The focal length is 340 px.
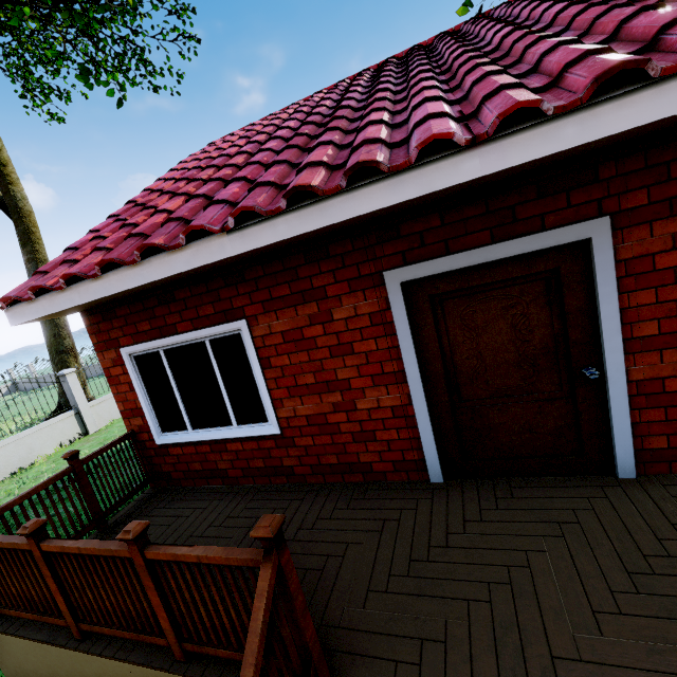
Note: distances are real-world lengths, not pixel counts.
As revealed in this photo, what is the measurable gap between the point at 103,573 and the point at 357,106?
17.8 ft

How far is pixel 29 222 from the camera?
608 inches

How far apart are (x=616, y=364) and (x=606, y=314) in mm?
427

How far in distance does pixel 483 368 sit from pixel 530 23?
4034 millimetres

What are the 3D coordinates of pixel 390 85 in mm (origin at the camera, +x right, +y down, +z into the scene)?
(666, -3225, 4309)

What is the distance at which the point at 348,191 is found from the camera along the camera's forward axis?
249 centimetres

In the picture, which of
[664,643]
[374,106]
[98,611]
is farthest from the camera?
[374,106]

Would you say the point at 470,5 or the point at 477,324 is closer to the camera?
the point at 477,324

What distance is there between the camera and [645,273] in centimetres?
259

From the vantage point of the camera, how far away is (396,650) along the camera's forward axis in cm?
212

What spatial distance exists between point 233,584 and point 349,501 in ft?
5.72

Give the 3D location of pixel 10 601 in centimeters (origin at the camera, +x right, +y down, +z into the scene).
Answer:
(-297, 237, 306)

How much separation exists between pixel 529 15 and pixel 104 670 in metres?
7.91

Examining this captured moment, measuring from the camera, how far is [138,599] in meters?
2.41

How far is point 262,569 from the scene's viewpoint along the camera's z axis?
1.73 meters

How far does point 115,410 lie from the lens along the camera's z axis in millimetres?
12922

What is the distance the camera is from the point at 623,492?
283 centimetres

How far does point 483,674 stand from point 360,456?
2.05 m

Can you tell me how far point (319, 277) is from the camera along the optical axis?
339cm

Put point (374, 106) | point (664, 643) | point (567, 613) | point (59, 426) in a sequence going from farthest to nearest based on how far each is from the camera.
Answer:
point (59, 426), point (374, 106), point (567, 613), point (664, 643)

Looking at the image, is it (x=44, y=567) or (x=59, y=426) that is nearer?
(x=44, y=567)

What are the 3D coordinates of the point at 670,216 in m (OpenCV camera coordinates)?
(2.41, -0.89, 2.46)

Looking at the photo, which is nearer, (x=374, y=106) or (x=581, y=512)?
(x=581, y=512)
